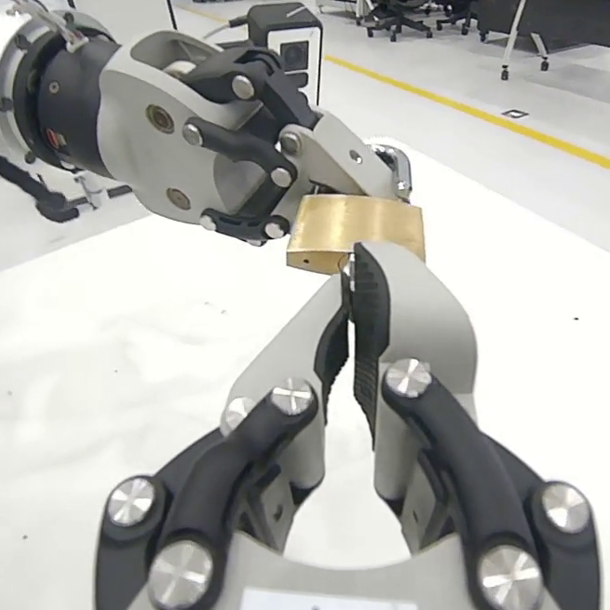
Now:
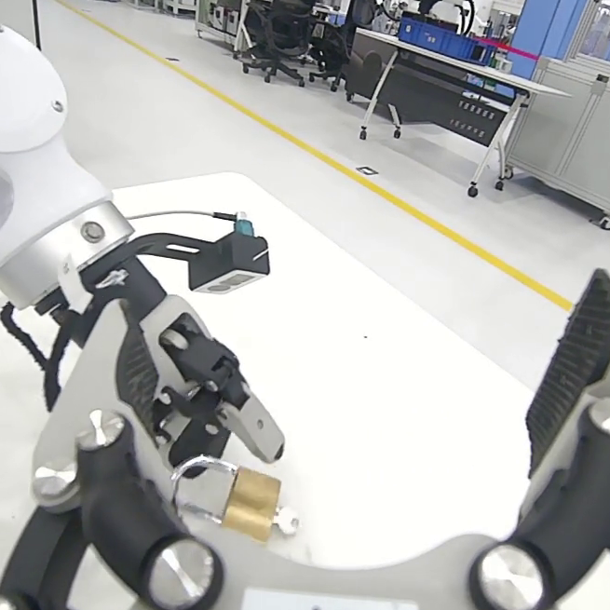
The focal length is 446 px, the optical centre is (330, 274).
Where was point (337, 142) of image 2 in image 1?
[477, 88]
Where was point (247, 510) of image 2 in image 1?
hidden
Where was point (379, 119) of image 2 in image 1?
[521, 54]
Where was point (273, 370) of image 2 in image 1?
hidden
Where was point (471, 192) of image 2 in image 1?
out of view
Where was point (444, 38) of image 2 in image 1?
out of view
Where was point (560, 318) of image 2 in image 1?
out of view
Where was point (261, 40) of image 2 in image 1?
out of view
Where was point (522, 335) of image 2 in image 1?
out of view
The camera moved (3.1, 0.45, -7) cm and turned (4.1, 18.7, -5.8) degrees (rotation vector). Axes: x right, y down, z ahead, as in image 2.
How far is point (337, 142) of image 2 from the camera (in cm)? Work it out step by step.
Same point in image 1: (477, 88)
Lens distortion: small
Without the rotation = (477, 88) rotated by (-4.1, -18.7, 5.8) degrees = (340, 141)
Parallax in x = 340 - 337 = 3 px, too small to triangulate
Estimated depth ≈ 332.0 cm
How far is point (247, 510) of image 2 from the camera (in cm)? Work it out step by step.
Same point in image 1: hidden, so can't triangulate
Estimated depth ≈ 29.6 cm
